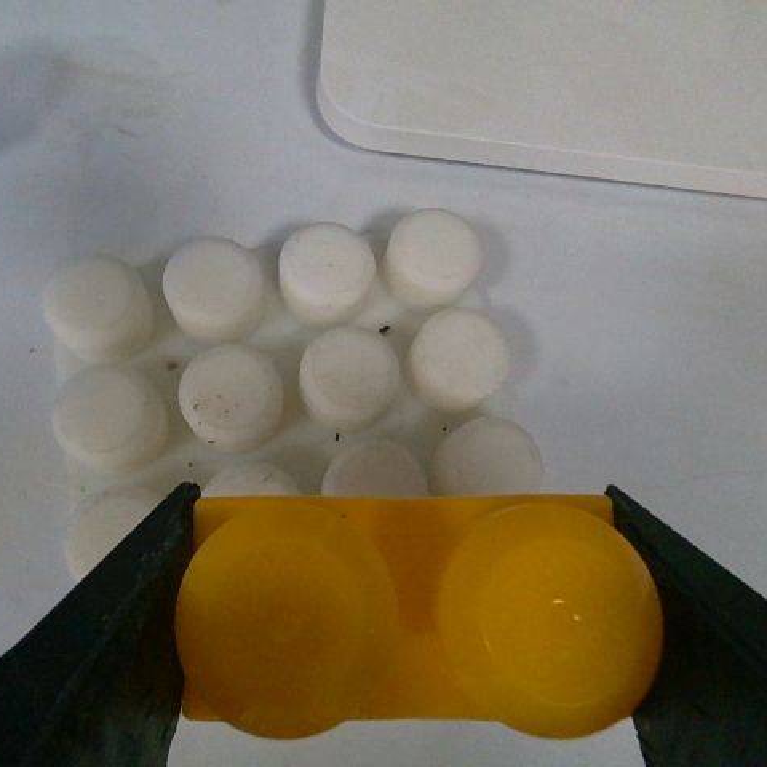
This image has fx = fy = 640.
How broad is the glossy yellow block in centimeters? A rough figure will do. 3 centimetres
How far does the camera sit from the glossy yellow block in centimeters? A rough figure will do. 7 centimetres
Figure out the length of the glossy yellow block. Answer in centimeters. A rough figure will do. 6 centimetres
